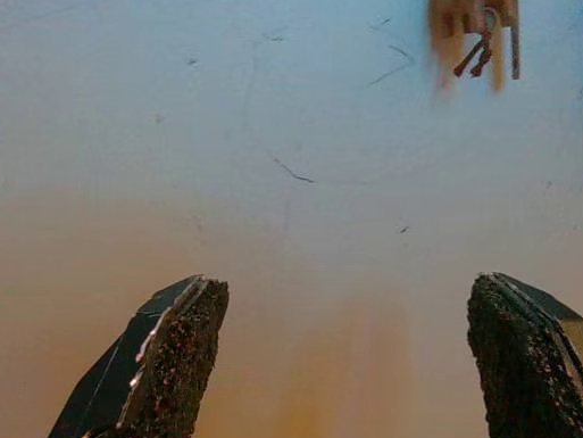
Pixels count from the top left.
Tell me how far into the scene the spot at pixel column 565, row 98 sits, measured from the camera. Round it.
16 centimeters

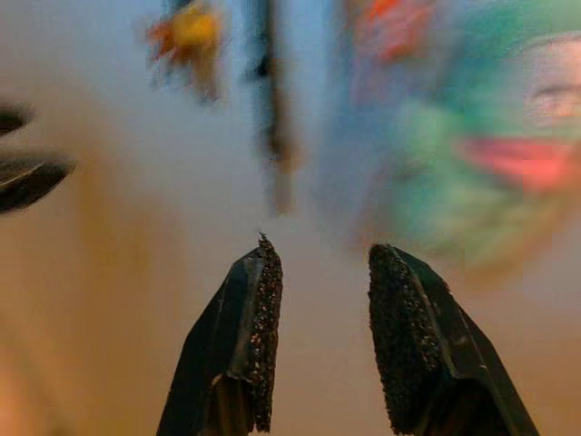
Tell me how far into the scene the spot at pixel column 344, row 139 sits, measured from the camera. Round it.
17 centimeters

